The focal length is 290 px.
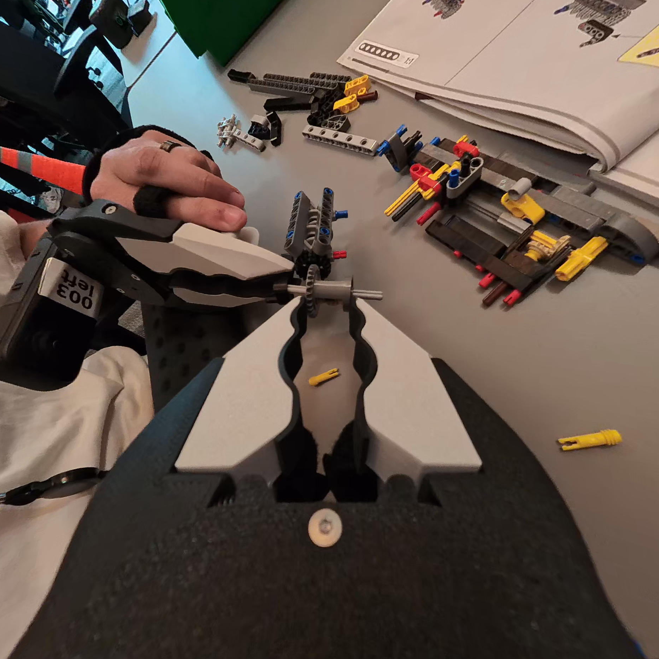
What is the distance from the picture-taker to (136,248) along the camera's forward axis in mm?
165

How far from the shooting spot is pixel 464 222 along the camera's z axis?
170mm

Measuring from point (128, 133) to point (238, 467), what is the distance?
25.2 centimetres

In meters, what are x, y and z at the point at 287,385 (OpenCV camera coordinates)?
(-0.012, 0.016, 0.084)

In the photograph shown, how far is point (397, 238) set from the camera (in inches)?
7.74

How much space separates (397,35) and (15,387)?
462 mm

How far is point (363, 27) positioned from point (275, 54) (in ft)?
0.386

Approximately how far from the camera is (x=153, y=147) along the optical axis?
15.9cm

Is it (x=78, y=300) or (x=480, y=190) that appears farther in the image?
(x=78, y=300)

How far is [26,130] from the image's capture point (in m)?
2.388

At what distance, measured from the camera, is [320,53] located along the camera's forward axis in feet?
0.972

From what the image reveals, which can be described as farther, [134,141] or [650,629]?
[134,141]

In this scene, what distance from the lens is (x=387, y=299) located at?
0.188 metres

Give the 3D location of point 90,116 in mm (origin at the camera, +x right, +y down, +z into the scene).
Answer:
(-816, -728, 988)

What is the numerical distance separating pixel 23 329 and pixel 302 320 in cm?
16.6

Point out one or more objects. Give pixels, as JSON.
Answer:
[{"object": "grey table", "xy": [469, 377]}]

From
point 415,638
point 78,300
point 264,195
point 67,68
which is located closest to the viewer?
point 415,638

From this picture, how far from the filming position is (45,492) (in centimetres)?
20.6
